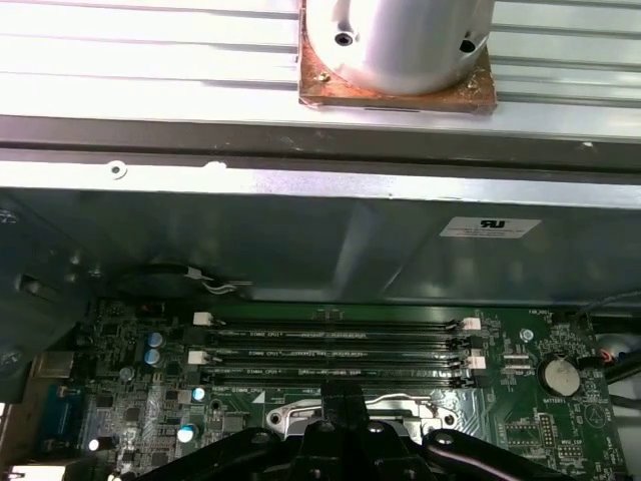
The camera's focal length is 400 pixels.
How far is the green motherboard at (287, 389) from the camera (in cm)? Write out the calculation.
Real size: about 29.9 cm
Opposite edges: (69, 389), (607, 391)
Apparent size = sqrt((607 - 69)^2 + (391 - 389)^2) = 538 px
Depth = focal length * real size / apparent size = 400 * 29.9 / 538 = 22.2 cm
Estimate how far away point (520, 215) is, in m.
0.13
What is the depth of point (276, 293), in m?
0.23
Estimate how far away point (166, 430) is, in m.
0.21
